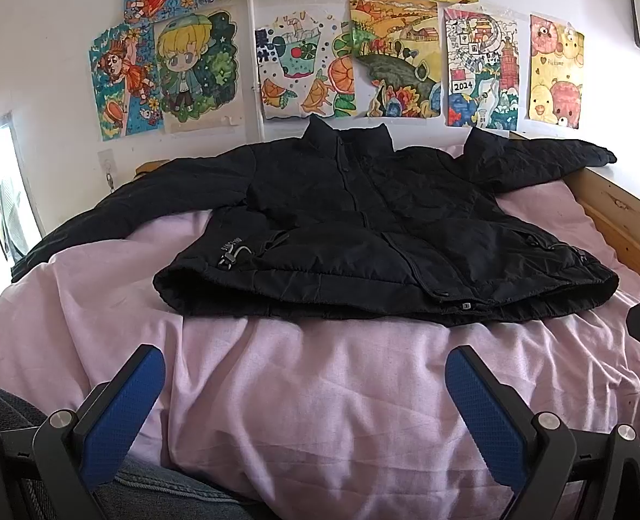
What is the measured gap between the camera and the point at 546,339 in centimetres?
24.6

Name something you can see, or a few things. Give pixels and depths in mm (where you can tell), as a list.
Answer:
- pink bedsheet (328, 400): 207 mm
- black padded jacket (370, 226)

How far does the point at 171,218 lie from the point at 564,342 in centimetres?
52.8

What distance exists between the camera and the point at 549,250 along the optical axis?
1.110ft

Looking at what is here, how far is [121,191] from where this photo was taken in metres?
0.51

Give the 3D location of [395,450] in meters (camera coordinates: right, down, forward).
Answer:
(0.050, 0.123, 0.185)

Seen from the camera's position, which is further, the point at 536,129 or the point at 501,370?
the point at 536,129

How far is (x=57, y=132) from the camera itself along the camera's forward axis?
82.8 cm

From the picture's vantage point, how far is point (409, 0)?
689mm

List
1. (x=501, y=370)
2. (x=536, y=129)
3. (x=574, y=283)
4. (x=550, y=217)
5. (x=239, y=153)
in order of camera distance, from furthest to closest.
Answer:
(x=536, y=129), (x=239, y=153), (x=550, y=217), (x=574, y=283), (x=501, y=370)

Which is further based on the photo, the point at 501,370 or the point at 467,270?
the point at 467,270

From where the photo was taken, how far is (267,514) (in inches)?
7.82

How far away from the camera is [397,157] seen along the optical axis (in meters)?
0.75

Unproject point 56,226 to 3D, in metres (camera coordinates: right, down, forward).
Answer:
(-1.053, -0.127, 1.015)

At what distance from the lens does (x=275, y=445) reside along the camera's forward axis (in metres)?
0.19

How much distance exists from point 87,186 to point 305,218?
0.92m

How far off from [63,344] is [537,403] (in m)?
0.38

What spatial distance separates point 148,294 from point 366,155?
62.0 cm
